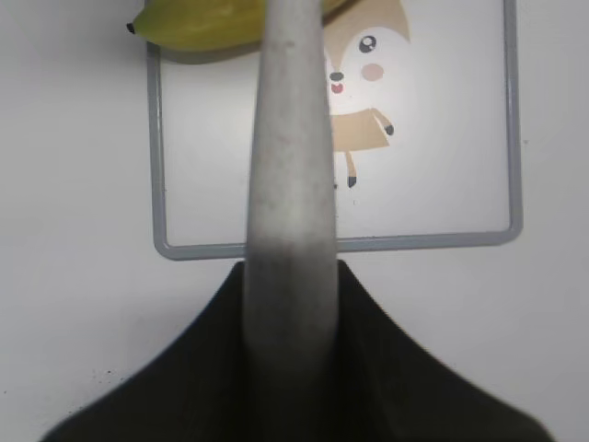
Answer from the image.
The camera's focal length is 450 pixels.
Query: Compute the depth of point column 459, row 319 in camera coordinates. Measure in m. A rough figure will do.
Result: 0.28 meters
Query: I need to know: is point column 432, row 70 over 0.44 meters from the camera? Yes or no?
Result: no
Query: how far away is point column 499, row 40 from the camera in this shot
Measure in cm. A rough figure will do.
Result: 27 centimeters
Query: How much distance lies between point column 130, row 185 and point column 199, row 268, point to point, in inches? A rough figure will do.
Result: 3 inches
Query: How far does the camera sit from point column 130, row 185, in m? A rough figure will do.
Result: 0.28 meters
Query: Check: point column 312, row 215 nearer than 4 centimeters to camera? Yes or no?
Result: no
